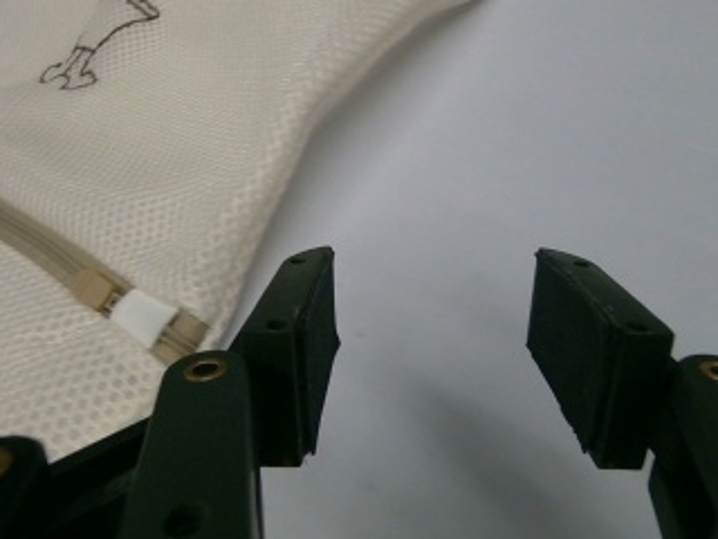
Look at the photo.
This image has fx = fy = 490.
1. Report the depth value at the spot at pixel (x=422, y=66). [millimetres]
It's roughly 217 millimetres from the lens.
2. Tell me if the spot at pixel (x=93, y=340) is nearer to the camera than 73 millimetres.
no
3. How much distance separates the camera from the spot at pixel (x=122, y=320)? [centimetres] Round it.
Depth: 16 centimetres.
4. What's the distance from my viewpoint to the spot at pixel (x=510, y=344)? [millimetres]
Close to 137 millimetres.
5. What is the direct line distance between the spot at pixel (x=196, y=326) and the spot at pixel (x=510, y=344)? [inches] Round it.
Somewhere around 4 inches.
